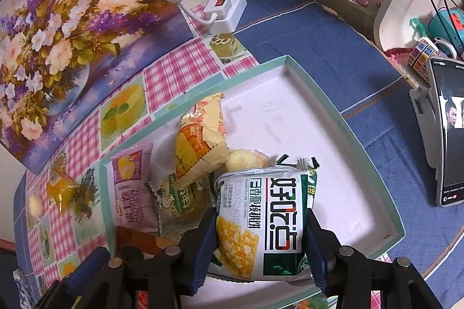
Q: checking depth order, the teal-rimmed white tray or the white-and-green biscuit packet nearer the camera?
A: the white-and-green biscuit packet
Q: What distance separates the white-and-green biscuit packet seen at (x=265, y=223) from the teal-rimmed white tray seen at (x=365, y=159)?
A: 12 cm
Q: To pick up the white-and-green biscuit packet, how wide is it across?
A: 5 cm
